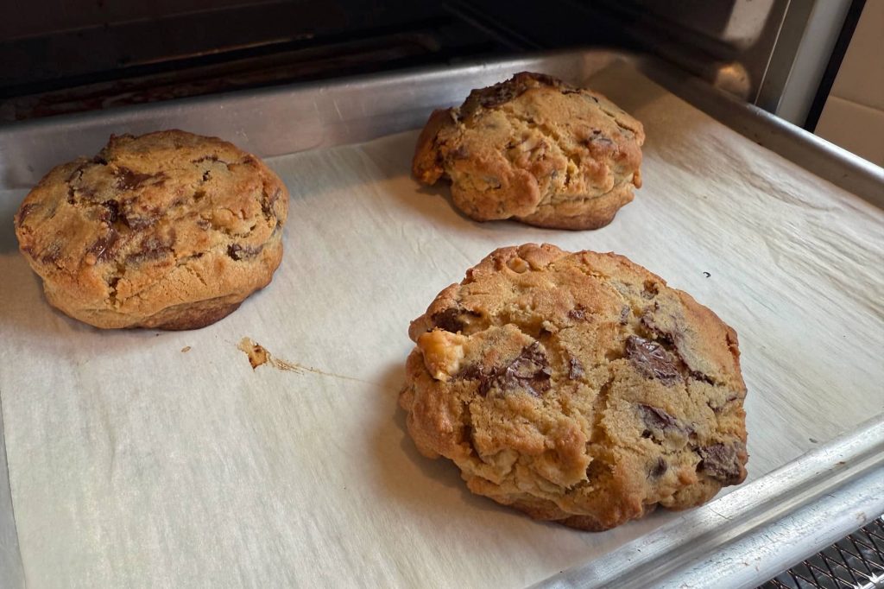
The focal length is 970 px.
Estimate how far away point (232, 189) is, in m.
0.325
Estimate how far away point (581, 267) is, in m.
0.311
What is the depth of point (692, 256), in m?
0.353
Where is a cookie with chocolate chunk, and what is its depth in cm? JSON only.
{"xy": [577, 388], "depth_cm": 27.4}
